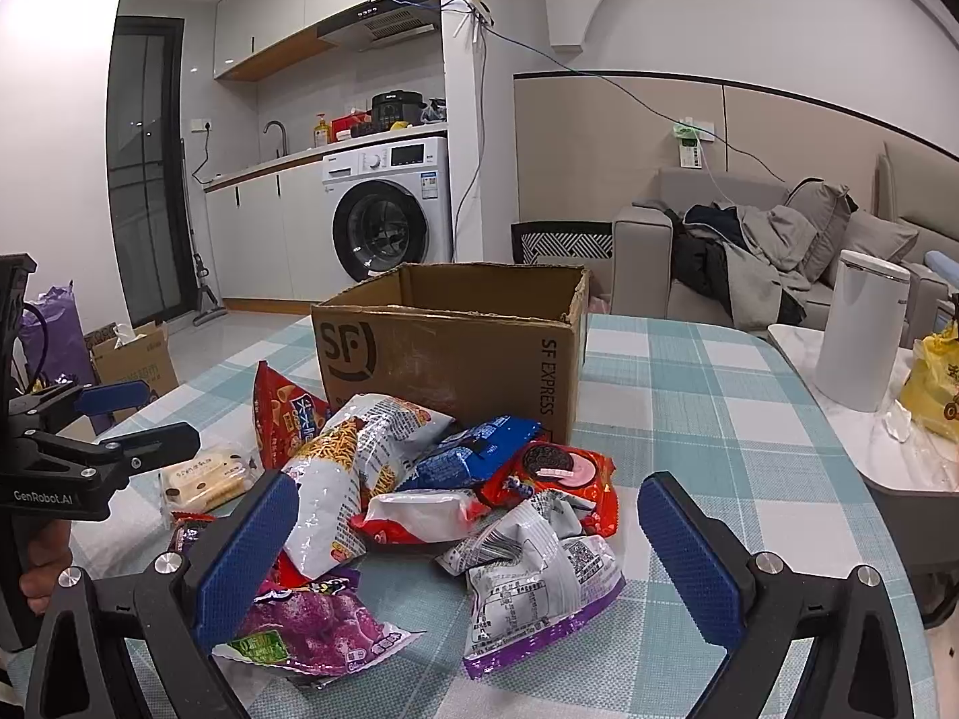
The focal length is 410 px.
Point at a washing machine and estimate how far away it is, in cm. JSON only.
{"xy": [387, 194], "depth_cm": 163.7}
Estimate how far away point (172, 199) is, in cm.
207.5
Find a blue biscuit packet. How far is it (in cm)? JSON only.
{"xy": [462, 461], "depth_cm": 21.4}
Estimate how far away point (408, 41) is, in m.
1.90
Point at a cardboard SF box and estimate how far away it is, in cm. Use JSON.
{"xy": [476, 343], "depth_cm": 25.8}
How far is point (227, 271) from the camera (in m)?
2.48
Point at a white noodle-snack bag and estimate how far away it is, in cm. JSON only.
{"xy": [398, 431], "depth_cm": 25.7}
